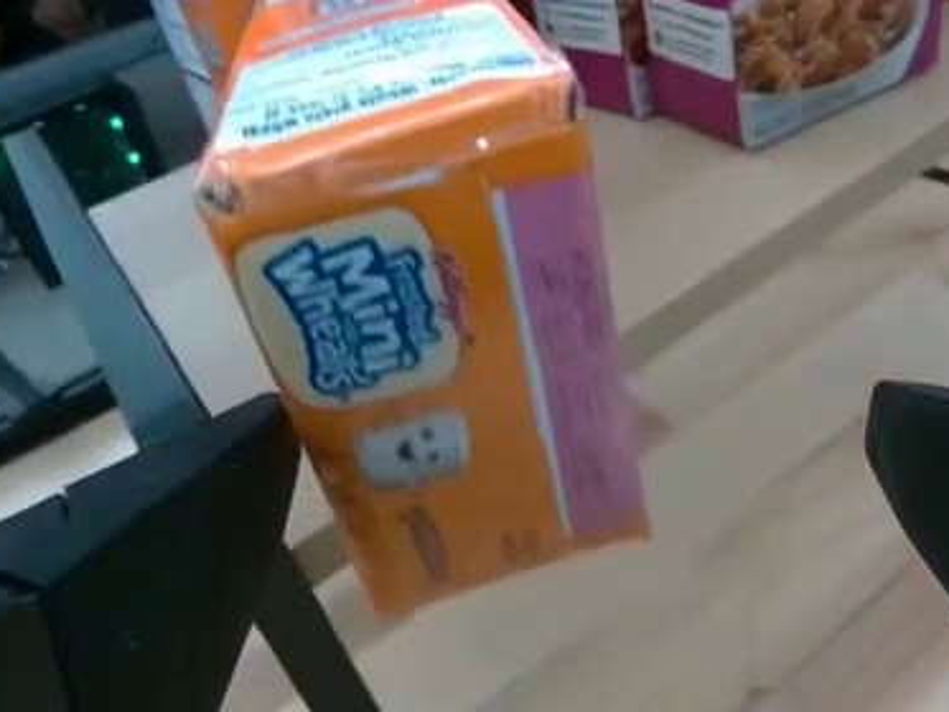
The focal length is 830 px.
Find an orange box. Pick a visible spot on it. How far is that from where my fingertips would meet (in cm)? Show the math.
Where the fingertips would meet: at (579, 426), depth ≈ 11.0 cm
Orange box: at (398, 199), depth ≈ 8.5 cm
Ahead = object depth - fingertip depth = 8.5 - 11.0 = -2.5 cm
Right of the fingertips ≈ -2.1 cm
Down from the fingertips ≈ -2.8 cm
Straight-line distance = √(ahead² + right² + down²) = √((-2.5)² + (-2.1)² + (-2.8)²) = 4.3 cm
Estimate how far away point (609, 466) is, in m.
0.11
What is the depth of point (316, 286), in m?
0.09
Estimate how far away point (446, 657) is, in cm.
28.6
